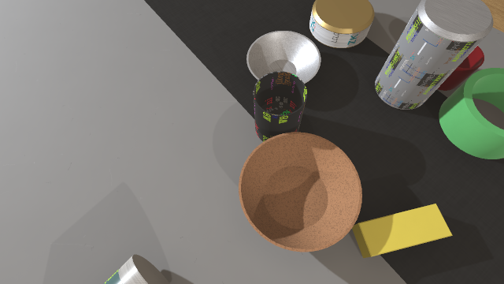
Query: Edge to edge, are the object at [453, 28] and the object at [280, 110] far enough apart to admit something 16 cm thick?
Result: no
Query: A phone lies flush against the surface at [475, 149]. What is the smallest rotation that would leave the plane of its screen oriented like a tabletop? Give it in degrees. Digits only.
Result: 90
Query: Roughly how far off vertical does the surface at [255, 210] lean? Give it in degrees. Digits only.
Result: 34
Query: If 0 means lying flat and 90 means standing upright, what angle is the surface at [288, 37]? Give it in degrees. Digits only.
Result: 49
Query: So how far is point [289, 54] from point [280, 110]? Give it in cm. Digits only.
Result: 9
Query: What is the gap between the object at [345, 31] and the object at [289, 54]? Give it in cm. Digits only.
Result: 3
